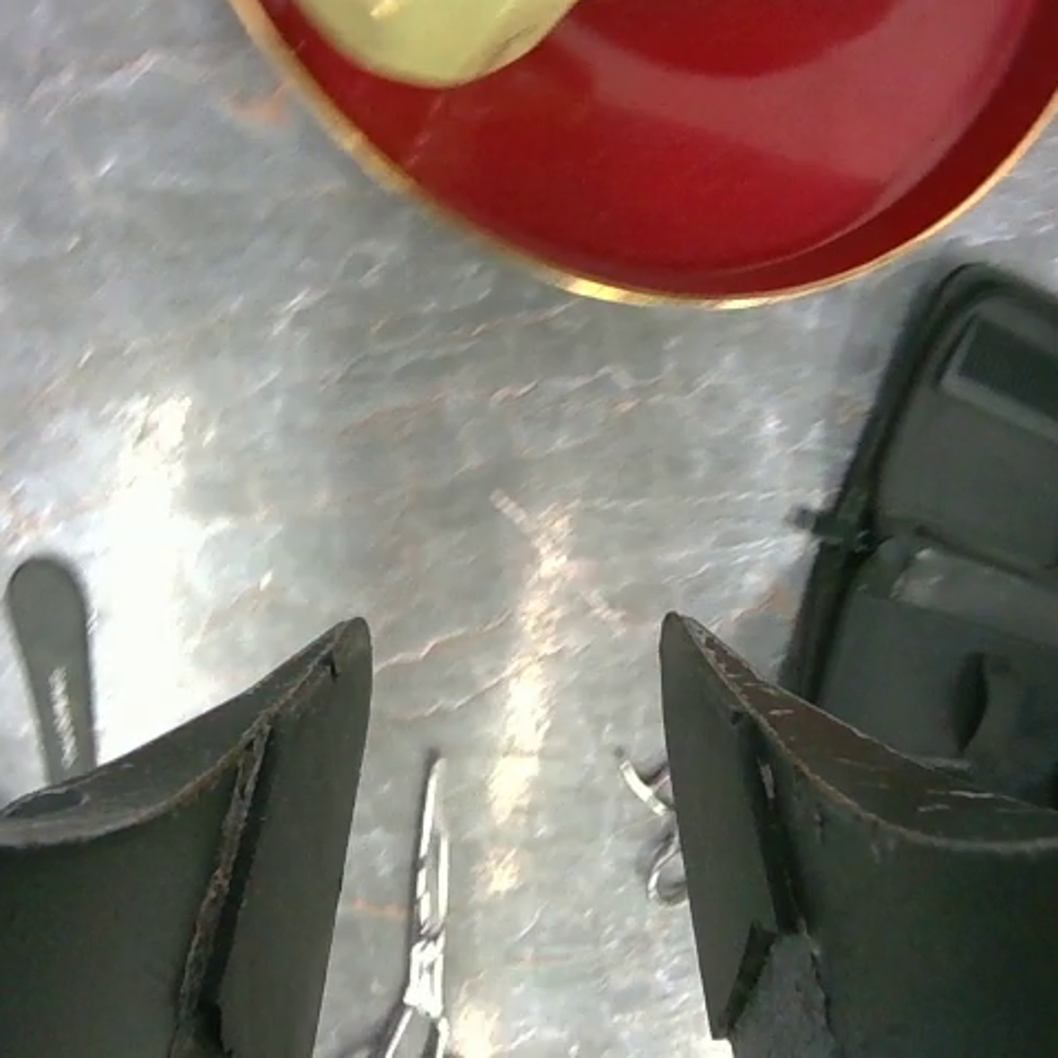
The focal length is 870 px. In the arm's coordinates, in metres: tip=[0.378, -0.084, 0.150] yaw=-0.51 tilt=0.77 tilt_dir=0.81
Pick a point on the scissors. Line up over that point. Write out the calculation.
Scissors: at (426, 992)
Where the gripper would land: (421, 532)
Offset right in the image ≈ -0.001 m
Offset up in the image ≈ -0.172 m
Image right, in the arm's axes = (cos(yaw), sin(yaw)) = (cos(-0.51), sin(-0.51)) = (0.873, -0.488)
Image up, in the arm's axes = (-sin(yaw), cos(yaw)) = (0.488, 0.873)
Move = offset right × image right + offset up × image up = -0.001 × (0.873, -0.488) + (-0.172) × (0.488, 0.873) = (-0.085, -0.150) m
Target = tip + move = (0.378, -0.084) + (-0.085, -0.150) = (0.293, -0.234) m
Length of the move = √((-0.085)² + (-0.150)²) = 0.172 m
Lined up before the move (within 0.02 m)? 0.172 ≥ 0.02, so no
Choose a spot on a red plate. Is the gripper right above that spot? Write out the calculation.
Red plate: at (724, 153)
Where the gripper would land: (421, 532)
Offset right in the image ≈ 0.099 m
Offset up in the image ≈ 0.122 m
Image right, in the arm's axes = (cos(yaw), sin(yaw)) = (cos(-0.51), sin(-0.51)) = (0.873, -0.488)
Image up, in the arm's axes = (-sin(yaw), cos(yaw)) = (0.488, 0.873)
Move = offset right × image right + offset up × image up = 0.099 × (0.873, -0.488) + 0.122 × (0.488, 0.873) = (0.146, 0.058) m
Target = tip + move = (0.378, -0.084) + (0.146, 0.058) = (0.524, -0.026) m
Length of the move = √(0.146² + 0.058²) = 0.157 m
Lined up (within 0.02 m)? 0.157 ≥ 0.02, so no
